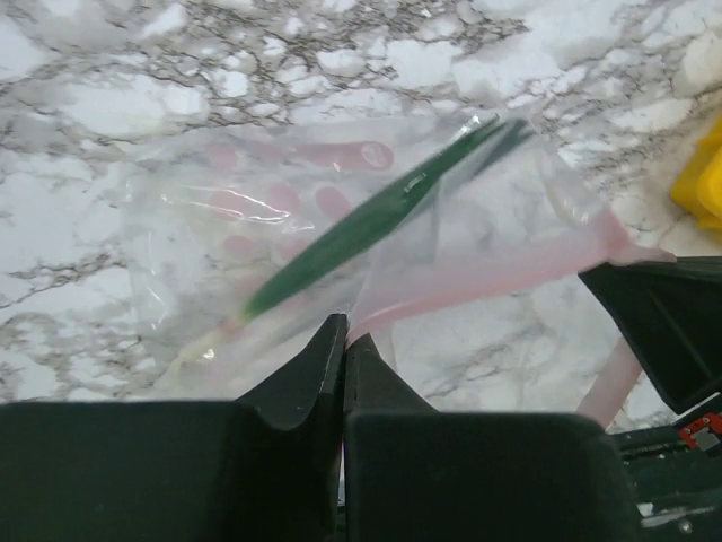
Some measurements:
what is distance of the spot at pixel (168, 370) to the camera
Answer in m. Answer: About 0.385 m.
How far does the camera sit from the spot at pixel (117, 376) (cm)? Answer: About 38.2 cm.
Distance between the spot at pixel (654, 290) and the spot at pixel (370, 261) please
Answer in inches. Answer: About 9.1 in.
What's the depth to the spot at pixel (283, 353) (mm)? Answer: About 391 mm.
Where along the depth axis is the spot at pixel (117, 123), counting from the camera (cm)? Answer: About 36.3 cm.
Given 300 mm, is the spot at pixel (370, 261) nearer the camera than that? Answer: No.
